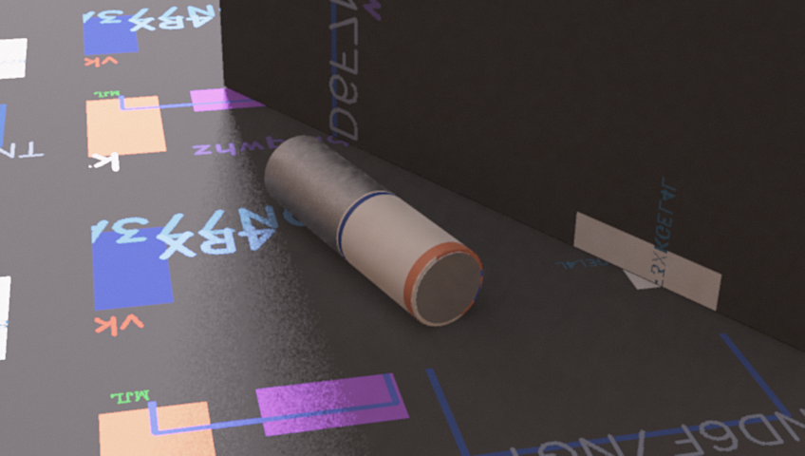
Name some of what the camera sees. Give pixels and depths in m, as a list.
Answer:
- battery (375, 231): 0.276 m

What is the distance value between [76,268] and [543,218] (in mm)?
109

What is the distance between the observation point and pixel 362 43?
13.07 inches

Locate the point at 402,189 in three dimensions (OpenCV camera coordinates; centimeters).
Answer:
(0.0, -1.0, 32.8)

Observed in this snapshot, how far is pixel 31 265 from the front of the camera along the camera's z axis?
292 mm

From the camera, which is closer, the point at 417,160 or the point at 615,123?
the point at 615,123

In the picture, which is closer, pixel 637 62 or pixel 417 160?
pixel 637 62

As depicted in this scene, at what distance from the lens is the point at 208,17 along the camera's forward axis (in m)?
0.437

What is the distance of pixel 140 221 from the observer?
1.018ft

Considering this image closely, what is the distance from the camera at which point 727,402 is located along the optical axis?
0.823 ft

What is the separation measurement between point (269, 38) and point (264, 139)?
0.096 feet

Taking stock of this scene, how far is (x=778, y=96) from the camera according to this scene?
0.249 metres

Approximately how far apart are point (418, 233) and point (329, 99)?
0.294ft

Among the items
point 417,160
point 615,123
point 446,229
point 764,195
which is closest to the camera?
point 764,195

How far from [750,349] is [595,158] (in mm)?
54

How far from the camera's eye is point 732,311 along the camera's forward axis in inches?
10.83

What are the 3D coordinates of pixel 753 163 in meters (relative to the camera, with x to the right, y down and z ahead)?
(0.070, -0.013, 0.259)

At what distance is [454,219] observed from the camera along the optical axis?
12.36 inches
